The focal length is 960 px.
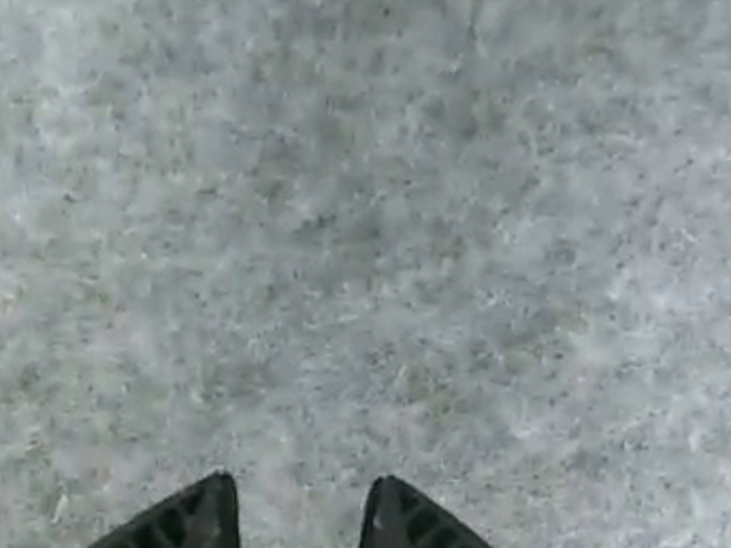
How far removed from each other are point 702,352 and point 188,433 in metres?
0.090

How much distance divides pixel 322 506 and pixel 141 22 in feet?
0.283

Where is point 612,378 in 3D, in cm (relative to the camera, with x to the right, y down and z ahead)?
(4.3, 1.8, 17.0)

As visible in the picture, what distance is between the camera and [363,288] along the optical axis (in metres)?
0.164

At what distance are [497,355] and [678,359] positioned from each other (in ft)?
0.104

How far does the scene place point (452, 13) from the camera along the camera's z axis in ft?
0.529

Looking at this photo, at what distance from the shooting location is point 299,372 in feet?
0.538

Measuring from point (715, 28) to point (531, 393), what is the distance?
0.067 metres

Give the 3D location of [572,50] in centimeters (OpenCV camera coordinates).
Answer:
(3.4, -3.6, 16.4)

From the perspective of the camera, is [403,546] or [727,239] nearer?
[403,546]

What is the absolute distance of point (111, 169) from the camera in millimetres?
158

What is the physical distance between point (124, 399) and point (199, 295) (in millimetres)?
22

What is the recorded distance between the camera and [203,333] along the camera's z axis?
16.2cm

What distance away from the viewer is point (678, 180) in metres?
0.168

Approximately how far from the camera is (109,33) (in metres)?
0.156

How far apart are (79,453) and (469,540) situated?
79 millimetres

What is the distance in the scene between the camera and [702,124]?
0.167 metres

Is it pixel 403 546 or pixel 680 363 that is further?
pixel 680 363

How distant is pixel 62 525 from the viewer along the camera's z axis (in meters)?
0.162

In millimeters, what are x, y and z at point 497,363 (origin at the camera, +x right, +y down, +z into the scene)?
(23, 16, 167)
